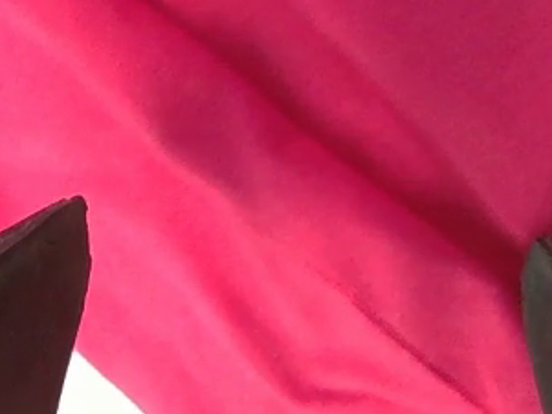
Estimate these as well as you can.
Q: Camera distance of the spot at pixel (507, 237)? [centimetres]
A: 15.2 centimetres
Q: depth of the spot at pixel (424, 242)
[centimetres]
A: 16.2 centimetres
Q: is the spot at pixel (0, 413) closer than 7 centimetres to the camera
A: No
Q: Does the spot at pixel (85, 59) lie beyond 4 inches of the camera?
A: Yes
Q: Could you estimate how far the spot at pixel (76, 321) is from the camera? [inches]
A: 5.8 inches
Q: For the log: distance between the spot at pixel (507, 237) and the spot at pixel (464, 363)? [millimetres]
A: 32 millimetres
